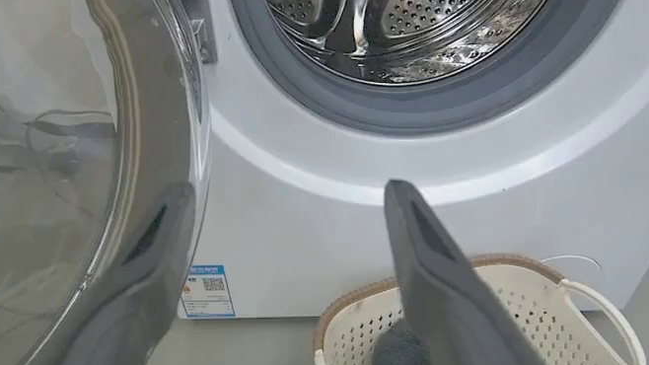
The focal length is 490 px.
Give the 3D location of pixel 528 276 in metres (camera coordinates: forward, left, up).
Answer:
(0.576, -0.236, -0.110)

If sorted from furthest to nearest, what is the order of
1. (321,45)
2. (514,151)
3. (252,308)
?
(321,45) → (252,308) → (514,151)

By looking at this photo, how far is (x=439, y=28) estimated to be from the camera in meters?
0.777

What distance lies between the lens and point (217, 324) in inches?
27.57

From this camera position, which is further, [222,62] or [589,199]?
[589,199]

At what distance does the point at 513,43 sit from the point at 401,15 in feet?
1.189

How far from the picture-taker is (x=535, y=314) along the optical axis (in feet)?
1.904

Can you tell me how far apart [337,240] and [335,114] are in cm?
15.8

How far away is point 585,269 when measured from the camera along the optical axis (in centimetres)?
60.6

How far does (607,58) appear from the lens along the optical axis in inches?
17.78

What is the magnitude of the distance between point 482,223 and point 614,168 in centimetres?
14.4

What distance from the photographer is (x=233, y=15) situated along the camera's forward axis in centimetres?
41.9

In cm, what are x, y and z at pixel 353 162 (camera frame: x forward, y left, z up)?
(52.0, -3.0, 2.2)

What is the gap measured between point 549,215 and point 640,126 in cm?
13.0

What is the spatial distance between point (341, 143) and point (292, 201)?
0.086 meters

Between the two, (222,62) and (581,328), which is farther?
(581,328)

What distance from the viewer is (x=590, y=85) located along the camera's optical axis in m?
0.467

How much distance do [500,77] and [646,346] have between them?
1.458 feet

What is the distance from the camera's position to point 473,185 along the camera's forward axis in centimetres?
53.0

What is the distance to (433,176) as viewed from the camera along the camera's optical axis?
529 mm

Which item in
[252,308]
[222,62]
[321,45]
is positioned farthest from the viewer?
[321,45]

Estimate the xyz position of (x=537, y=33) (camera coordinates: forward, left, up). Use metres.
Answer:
(0.458, -0.200, 0.141)
